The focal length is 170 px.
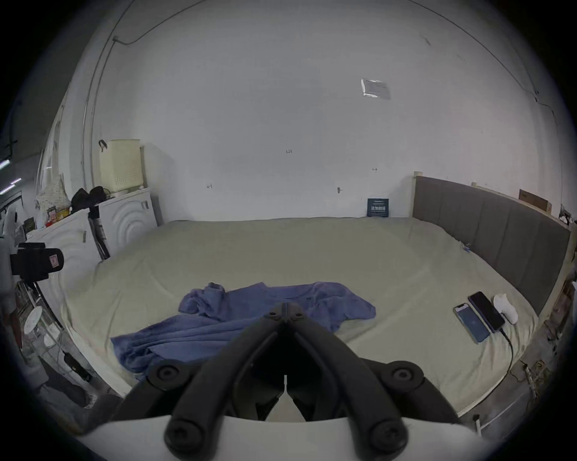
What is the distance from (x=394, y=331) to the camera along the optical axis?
0.302 m

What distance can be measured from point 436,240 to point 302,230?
708 millimetres

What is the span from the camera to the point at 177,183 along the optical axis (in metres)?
1.244

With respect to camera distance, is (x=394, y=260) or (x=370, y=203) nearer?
(x=394, y=260)

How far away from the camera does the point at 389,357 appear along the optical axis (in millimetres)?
246

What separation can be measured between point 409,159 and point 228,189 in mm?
1398

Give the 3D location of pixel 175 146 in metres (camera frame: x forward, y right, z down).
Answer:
(1.130, -0.957, -0.720)

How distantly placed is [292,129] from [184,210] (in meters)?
1.122

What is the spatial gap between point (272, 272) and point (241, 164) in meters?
0.905

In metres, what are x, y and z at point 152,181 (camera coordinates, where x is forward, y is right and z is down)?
(1.256, -1.304, -0.472)

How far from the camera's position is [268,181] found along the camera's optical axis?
1177mm

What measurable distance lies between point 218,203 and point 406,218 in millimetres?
1432

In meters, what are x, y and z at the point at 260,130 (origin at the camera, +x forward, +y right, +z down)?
(1.055, -0.198, -0.705)

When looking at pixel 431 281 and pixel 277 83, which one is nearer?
pixel 431 281

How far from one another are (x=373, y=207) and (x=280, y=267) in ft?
3.028

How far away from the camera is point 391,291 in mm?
421

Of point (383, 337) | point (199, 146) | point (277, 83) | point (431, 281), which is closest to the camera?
point (383, 337)

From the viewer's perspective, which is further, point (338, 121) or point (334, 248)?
point (338, 121)

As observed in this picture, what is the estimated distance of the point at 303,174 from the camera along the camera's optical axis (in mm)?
1137

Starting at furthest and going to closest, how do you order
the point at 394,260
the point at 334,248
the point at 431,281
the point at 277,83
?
the point at 277,83 > the point at 334,248 > the point at 394,260 > the point at 431,281

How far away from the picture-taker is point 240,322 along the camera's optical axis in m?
0.323

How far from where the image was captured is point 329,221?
1061mm

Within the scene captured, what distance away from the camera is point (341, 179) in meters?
1.123
